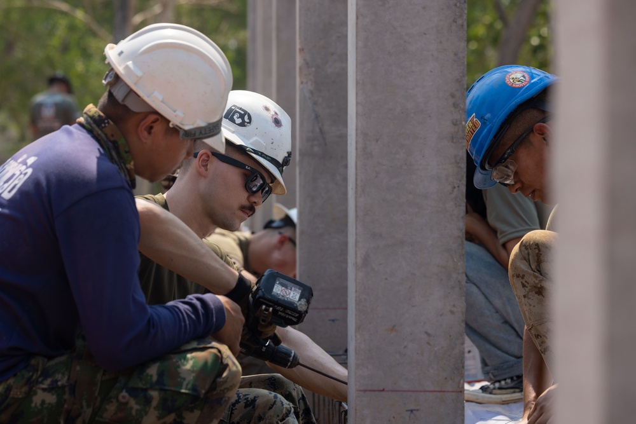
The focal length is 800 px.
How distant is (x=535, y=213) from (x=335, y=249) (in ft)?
4.50

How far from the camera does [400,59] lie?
304 centimetres

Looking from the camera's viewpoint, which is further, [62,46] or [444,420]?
[62,46]

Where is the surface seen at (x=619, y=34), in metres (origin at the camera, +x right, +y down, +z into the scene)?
(0.50, -0.29, 1.32)

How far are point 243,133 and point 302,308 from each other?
3.89ft

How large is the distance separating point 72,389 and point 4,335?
0.93ft

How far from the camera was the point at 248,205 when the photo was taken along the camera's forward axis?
12.9 ft

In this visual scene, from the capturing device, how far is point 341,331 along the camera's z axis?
18.2 ft

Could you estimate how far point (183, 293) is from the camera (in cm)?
378

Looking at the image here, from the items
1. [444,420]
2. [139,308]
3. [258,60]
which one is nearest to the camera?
[139,308]

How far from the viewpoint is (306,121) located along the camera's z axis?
558 cm

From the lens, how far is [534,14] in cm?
1096

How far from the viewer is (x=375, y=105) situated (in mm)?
3043

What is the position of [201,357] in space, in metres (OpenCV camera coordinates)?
(-0.39, 0.49, 2.70)

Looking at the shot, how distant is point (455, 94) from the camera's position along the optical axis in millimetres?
3045

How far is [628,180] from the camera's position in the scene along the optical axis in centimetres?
131

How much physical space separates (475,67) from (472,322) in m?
9.98

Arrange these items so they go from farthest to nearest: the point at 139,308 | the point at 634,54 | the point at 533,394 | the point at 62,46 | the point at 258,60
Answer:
the point at 62,46 → the point at 258,60 → the point at 533,394 → the point at 139,308 → the point at 634,54

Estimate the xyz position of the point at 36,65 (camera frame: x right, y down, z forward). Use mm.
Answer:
(-7023, -3666, 19969)

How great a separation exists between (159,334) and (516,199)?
9.87 feet

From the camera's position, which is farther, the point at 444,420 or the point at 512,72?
the point at 512,72

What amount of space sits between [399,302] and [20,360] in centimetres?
137

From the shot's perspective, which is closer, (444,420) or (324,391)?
(444,420)
